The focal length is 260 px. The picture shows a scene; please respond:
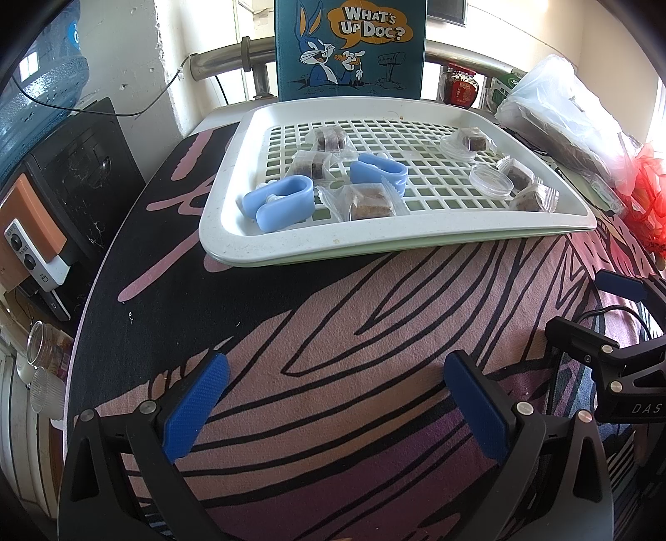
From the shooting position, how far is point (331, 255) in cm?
10.9

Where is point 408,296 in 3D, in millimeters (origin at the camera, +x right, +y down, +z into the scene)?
(39, 9, 132)

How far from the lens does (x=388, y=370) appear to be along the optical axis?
108 mm

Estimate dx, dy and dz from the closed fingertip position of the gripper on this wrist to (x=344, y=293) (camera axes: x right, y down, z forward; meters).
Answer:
(0.005, -0.027, 0.002)

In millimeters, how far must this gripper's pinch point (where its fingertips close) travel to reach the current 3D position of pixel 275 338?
31

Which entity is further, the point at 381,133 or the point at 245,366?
the point at 381,133

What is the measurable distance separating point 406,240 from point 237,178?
0.113 m

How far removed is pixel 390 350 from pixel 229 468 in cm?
9.1

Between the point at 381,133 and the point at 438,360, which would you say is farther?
the point at 381,133

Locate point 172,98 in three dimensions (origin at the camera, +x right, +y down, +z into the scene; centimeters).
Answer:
(-25.8, -28.8, 26.8)

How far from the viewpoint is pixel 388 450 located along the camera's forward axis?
8.6cm

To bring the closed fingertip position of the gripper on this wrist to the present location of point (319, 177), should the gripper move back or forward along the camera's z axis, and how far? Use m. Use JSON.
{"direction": "forward", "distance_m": 0.030}

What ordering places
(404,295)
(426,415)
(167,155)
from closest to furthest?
(426,415)
(404,295)
(167,155)

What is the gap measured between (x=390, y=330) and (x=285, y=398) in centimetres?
5.8

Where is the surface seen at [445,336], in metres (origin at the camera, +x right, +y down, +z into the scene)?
(0.055, 0.029, 0.117)

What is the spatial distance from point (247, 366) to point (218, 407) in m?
0.025

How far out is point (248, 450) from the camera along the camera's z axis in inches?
3.36

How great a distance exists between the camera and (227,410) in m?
0.096

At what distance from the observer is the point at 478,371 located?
82 millimetres

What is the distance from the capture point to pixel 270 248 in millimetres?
104

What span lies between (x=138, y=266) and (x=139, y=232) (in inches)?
1.65

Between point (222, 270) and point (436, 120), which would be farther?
point (436, 120)

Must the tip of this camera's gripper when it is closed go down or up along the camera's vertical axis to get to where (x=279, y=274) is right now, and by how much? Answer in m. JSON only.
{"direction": "up", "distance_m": 0.037}

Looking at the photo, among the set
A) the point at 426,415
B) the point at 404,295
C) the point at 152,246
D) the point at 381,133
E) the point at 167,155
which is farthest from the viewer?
the point at 167,155

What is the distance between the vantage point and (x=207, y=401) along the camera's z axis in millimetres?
83

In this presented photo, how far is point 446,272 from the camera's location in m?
0.141

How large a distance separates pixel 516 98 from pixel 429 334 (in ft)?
1.693
